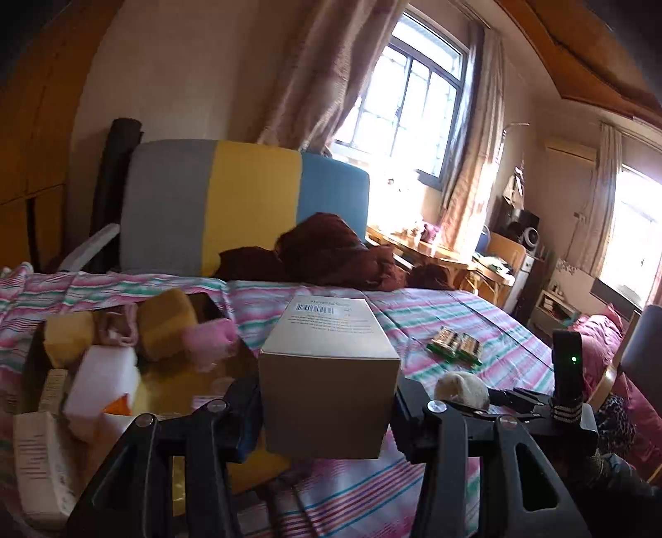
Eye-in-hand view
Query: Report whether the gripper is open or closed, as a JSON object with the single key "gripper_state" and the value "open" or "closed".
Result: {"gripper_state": "open"}
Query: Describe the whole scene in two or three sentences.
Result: A white box is in front of the camera, between two black gripper fingers, above a bed or table covered with a striped pink, white and green cloth. To the left is an open container of boxes and yellow, pink and white items, and behind it is a chair with a grey, yellow and blue back beside a dark reddish-brown cloth. Farther back, bright curtained windows light a room with a wooden desk and other furniture.
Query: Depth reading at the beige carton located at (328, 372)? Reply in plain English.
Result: 0.084 m, roughly.
